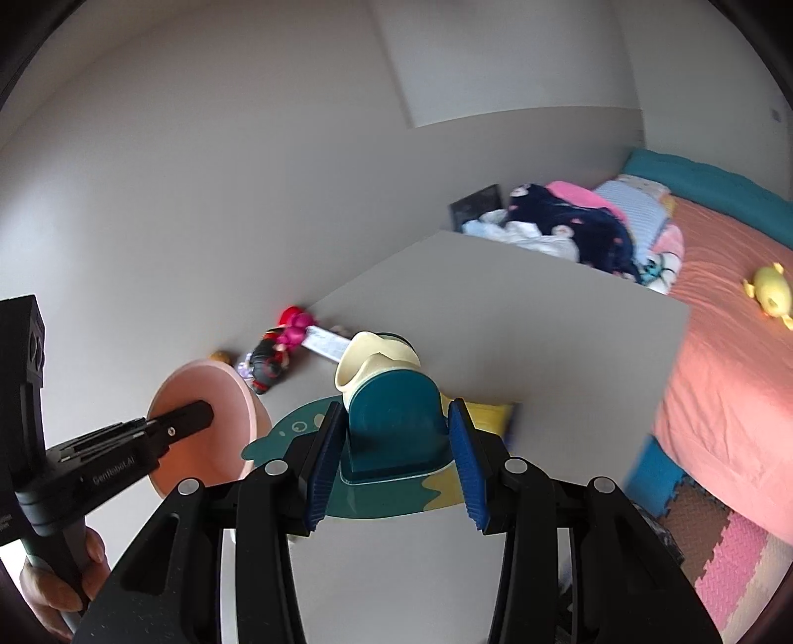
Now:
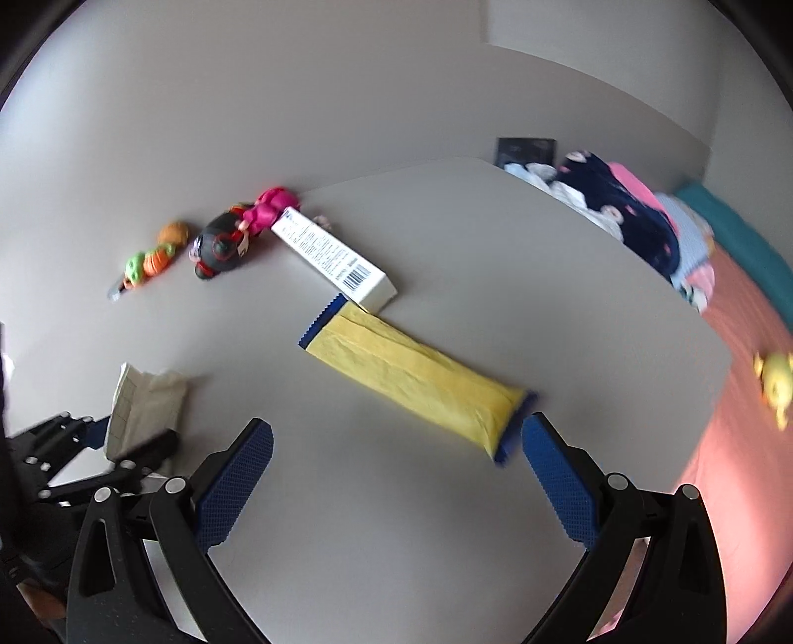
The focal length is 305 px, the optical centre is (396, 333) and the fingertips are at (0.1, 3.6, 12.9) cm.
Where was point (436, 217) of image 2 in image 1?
[421, 298]
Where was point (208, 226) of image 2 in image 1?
[252, 353]
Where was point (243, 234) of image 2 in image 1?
[283, 354]
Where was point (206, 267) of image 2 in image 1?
[261, 384]
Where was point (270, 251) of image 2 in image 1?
[307, 362]
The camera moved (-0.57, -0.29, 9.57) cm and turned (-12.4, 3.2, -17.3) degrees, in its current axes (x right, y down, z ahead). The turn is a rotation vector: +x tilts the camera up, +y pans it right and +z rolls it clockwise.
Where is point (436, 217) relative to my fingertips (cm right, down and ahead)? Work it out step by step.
Match in image 1: (421, 298)
Lens distortion: too large to triangulate
Depth ≈ 31.1 cm
Right of the camera ≈ 4.3 cm
Down from the camera ≈ -12.6 cm
Offset = (right, down, depth) - fingertips = (4.3, -12.6, 31.1) - (0.1, 3.6, 12.9) = (4.2, -16.2, 18.2) cm
Between the fingers? no
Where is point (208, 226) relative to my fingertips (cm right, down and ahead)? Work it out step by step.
Match in image 1: (252, 353)
Lens distortion: too large to triangulate
Depth ≈ 23.9 cm
Right of the camera ≈ -18.1 cm
Down from the camera ≈ -10.3 cm
Offset = (right, down, depth) - fingertips = (-18.1, -10.3, 23.9) - (0.1, 3.6, 12.9) = (-18.2, -13.9, 11.0) cm
Between the fingers? no
